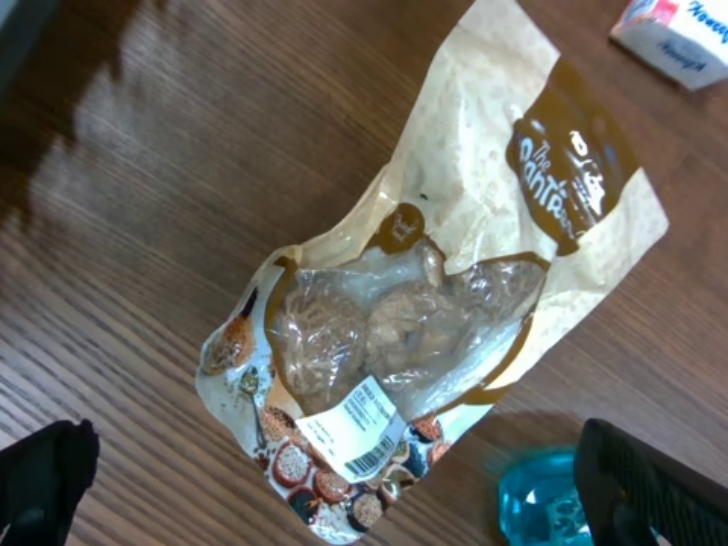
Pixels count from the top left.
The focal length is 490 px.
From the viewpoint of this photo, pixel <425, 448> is 0.239 meters away.
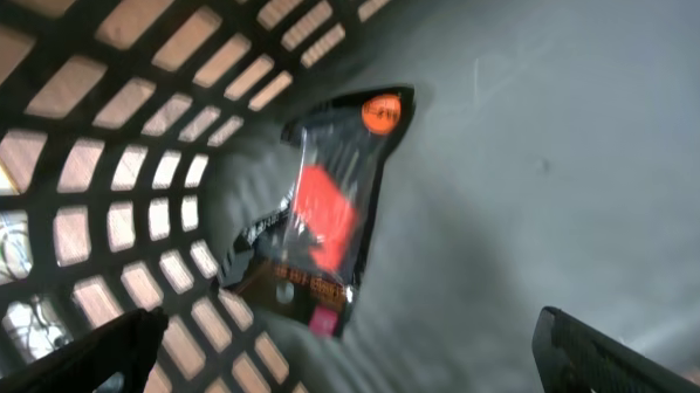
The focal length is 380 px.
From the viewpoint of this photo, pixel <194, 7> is 0.127 meters away.
